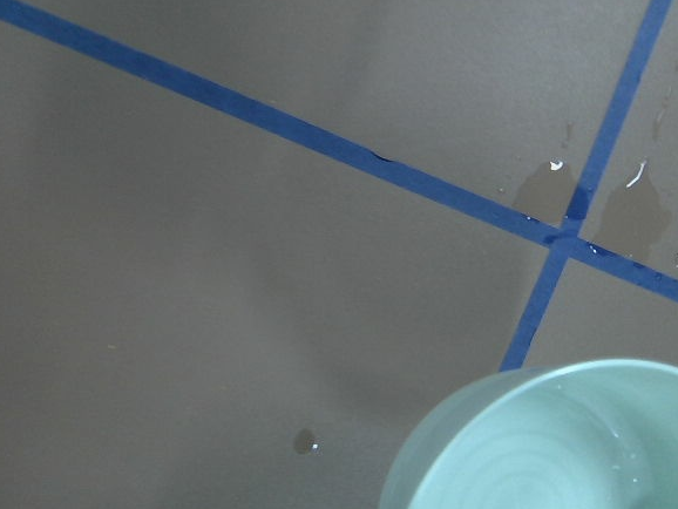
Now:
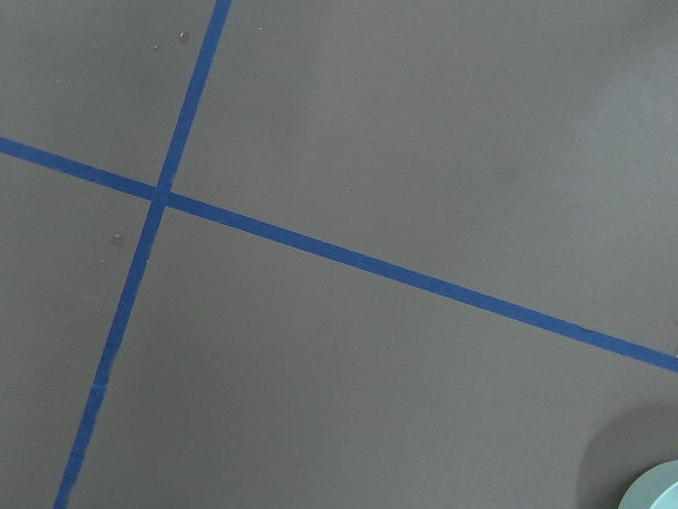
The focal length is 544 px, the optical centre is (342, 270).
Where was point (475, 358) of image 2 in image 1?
[206, 190]
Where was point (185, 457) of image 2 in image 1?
out of view
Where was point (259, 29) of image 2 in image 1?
out of view
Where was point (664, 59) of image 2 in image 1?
out of view
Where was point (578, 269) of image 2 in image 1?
[378, 59]
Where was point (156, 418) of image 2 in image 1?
out of view
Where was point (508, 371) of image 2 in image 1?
[258, 214]
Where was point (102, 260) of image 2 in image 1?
out of view
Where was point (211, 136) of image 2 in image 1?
out of view
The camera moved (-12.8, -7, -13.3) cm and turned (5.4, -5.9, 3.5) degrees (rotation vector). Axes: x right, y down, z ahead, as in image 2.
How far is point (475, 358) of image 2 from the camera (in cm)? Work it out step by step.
Same point in image 1: (206, 190)
Lens distortion: small
Without the rotation = (206, 190) rotated by (-5.4, 5.9, -3.5) degrees = (262, 249)
Parallax in x = 262 - 475 = -213 px
Pixels from centre = 262 - 342 = -80 px
Depth = (focal length × move right - pixels from centre × move ahead) / parallax = (544 × (-12.8) - (-80) × (-13.3)) / (-213) = (-6963.2 - 1064) / (-213) = -8027.2 / (-213) = 37.7 cm
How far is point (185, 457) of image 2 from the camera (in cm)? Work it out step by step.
Same point in image 1: out of view, so can't triangulate
Depth ≈ 37.7 cm
